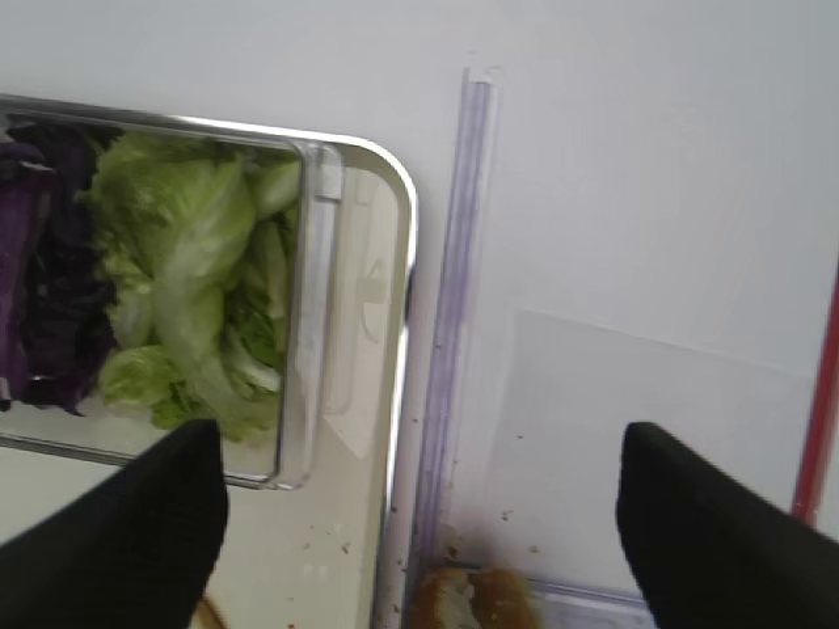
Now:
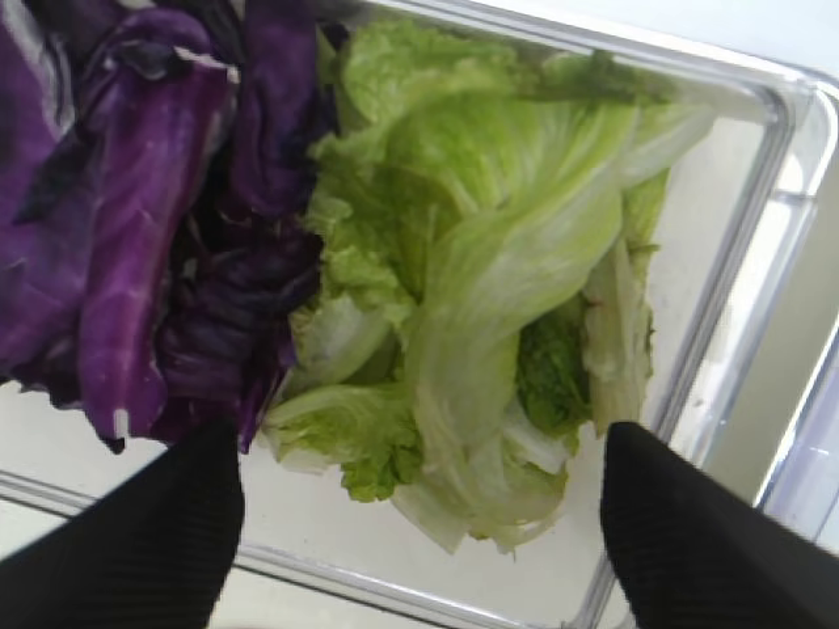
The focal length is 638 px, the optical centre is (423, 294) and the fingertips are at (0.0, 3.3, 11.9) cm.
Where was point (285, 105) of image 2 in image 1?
[72, 183]
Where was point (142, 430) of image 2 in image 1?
[17, 391]
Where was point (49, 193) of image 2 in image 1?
out of view
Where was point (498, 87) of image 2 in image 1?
[149, 156]
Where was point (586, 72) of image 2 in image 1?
[205, 147]
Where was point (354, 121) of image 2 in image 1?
[93, 183]
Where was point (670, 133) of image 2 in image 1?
[285, 177]
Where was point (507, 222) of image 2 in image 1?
[186, 226]
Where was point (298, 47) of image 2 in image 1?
[76, 153]
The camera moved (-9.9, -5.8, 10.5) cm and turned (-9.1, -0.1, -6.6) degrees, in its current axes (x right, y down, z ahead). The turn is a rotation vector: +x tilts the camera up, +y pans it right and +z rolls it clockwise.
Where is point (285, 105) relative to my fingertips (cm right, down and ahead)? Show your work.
Match in image 1: (72, 183)
Lens distortion: small
With the camera's turn undone = (72, 183) rotated by (9.1, 0.1, 6.6) degrees = (79, 33)
Parallax in x = 79 - 285 = -206 px
Pixels from centre = 79 - 423 = -344 px
Depth = (focal length × move right - pixels from centre × move ahead) / parallax = (638 × (-9.9) - (-344) × 10.5) / (-206) = (-6316.2 - (-3612)) / (-206) = -2704.2 / (-206) = 13.1 cm
Right of the camera = (x - centre x) × depth / focal length = (285 - 423) × 13.1 / 638 = -2.8 cm
Down from the camera = (y - centre y) × depth / focal length = (105 - 294) × 13.1 / 638 = -3.9 cm
From the fingertips = (right, down, depth) - fingertips = (-2.8, -3.9, 13.1) - (0.0, 3.3, 11.9) = (-2.8, -7.2, 1.2) cm
Between the fingers? no
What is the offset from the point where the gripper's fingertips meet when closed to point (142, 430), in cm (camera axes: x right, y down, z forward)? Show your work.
Match in image 1: (17, 391)
Lens distortion: small
With the camera's turn undone = (17, 391) rotated by (9.1, 0.1, 6.6) degrees = (18, 242)
Parallax in y = 242 - 430 = -188 px
Pixels from centre = 242 - 294 = -52 px
Depth = (focal length × move down - pixels from centre × move ahead) / parallax = (638 × (-5.8) - (-52) × 10.5) / (-188) = (-3700.4 - (-546)) / (-188) = -3154.4 / (-188) = 16.8 cm
Right of the camera = (x - centre x) × depth / focal length = (142 - 423) × 16.8 / 638 = -7.4 cm
Down from the camera = (y - centre y) × depth / focal length = (430 - 294) × 16.8 / 638 = 3.6 cm
From the fingertips = (right, down, depth) - fingertips = (-7.4, 3.6, 16.8) - (0.0, 3.3, 11.9) = (-7.4, 0.3, 4.9) cm
Between the fingers? no
